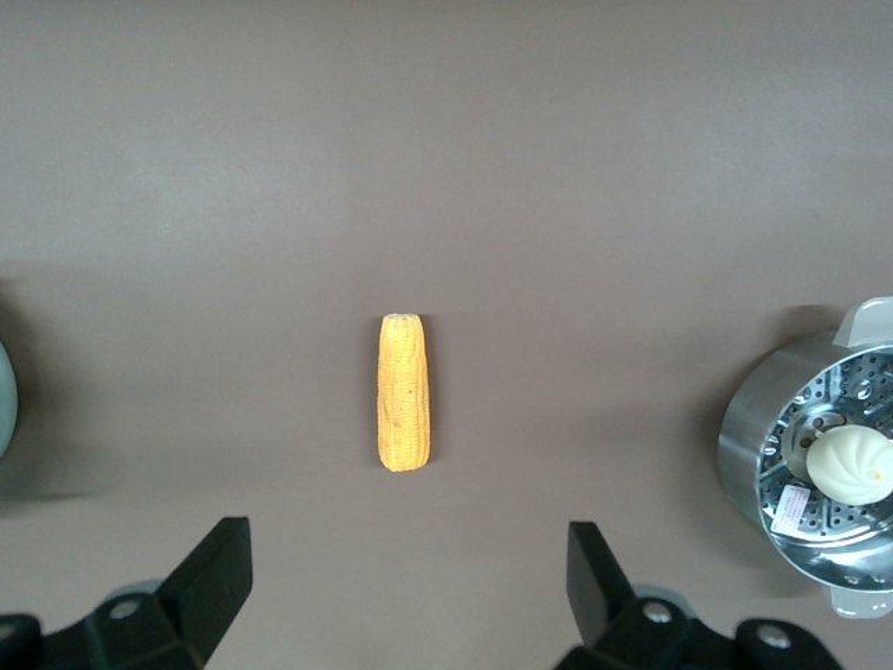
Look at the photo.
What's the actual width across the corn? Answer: approx. 4.6 cm
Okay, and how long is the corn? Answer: approx. 15.2 cm
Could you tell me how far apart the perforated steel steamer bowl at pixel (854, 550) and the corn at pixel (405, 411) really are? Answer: approx. 49.5 cm
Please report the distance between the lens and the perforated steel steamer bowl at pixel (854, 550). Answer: approx. 56.2 cm
